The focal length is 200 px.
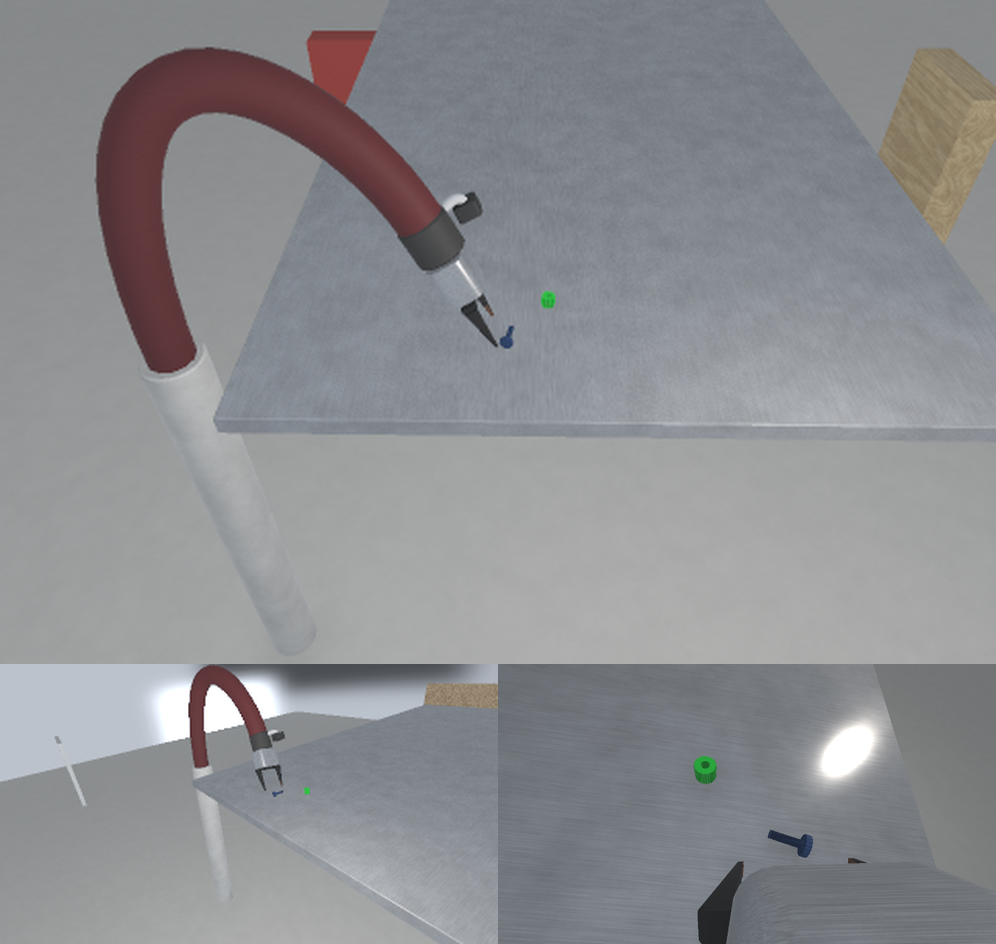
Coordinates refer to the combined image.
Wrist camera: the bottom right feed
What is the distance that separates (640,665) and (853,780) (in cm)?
28.6

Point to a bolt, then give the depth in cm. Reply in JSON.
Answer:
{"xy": [801, 843], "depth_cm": 16.6}

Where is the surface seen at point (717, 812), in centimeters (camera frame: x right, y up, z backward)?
(-2.6, -0.8, -17.9)

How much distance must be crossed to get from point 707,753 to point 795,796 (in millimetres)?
99

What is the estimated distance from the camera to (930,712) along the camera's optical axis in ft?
5.509

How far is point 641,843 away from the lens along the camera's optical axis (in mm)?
159

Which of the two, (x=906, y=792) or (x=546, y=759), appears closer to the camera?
(x=546, y=759)

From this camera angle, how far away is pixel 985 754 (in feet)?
5.087

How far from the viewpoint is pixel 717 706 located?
0.235m

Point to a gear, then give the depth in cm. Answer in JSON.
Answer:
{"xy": [707, 773], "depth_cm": 17.5}

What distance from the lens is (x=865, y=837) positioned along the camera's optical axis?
19.1 centimetres

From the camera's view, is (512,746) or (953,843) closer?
(512,746)

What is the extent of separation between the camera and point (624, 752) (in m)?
0.191

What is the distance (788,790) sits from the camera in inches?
7.90

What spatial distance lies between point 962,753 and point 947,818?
68.0 cm

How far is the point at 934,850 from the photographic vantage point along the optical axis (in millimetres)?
1120

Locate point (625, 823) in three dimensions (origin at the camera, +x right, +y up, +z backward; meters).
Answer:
(-0.099, -0.016, -0.164)

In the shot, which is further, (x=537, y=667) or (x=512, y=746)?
(x=537, y=667)

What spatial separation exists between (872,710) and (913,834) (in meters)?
0.177
